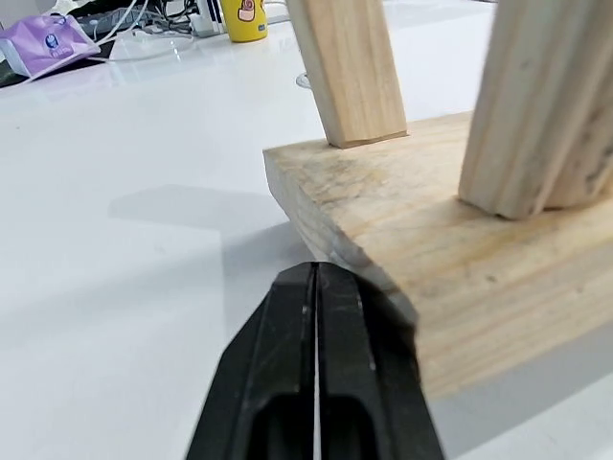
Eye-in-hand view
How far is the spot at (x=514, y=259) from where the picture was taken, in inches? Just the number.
2.7

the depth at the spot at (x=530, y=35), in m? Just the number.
0.065

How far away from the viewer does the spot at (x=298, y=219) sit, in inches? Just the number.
5.0

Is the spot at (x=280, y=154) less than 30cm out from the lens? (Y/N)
Y

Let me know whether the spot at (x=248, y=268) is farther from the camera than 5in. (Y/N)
Y

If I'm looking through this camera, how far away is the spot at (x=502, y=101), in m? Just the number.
0.074

